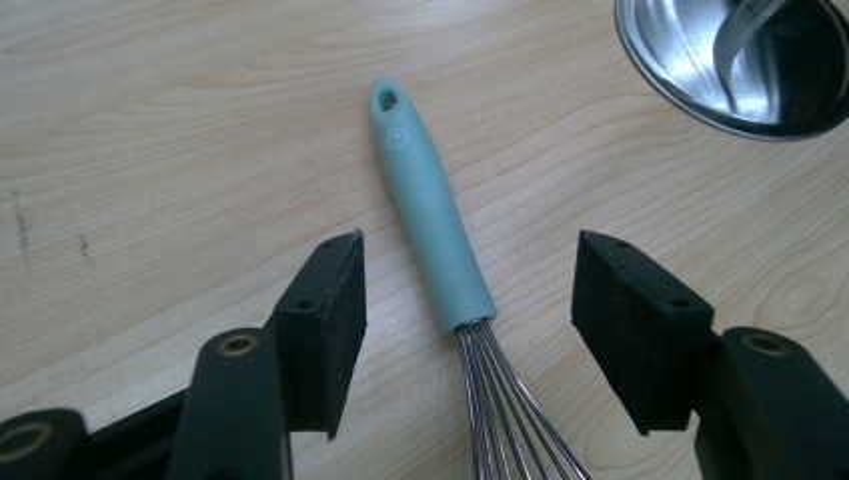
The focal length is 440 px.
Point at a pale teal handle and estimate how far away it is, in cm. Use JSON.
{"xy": [461, 299], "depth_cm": 15.6}
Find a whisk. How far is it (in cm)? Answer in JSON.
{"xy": [423, 201], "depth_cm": 17.3}
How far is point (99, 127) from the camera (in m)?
0.201
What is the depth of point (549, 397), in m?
0.173
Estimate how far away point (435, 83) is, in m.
0.225
